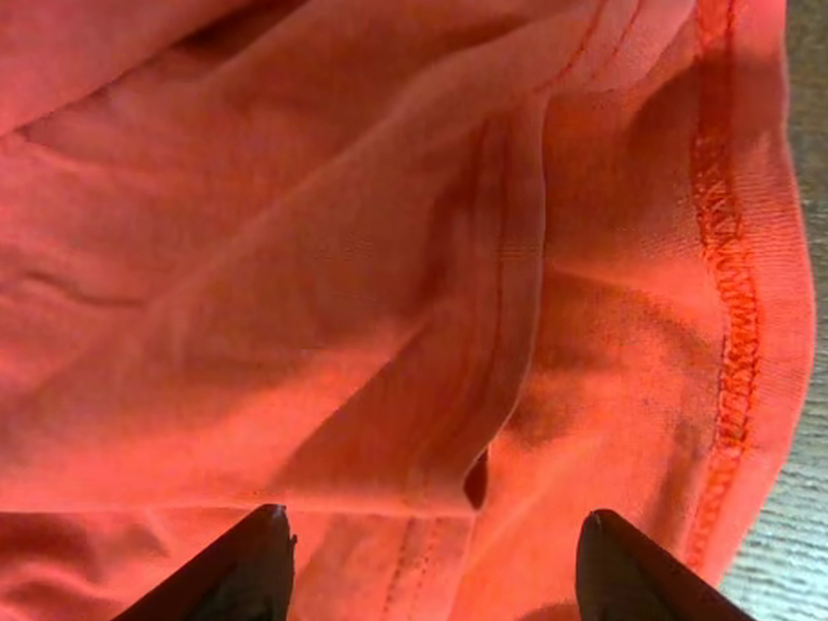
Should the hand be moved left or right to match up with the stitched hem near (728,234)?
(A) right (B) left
(A)
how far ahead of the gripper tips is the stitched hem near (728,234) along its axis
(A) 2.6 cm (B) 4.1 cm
(B)
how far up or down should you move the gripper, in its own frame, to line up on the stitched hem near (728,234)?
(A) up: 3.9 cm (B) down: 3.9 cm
(A)
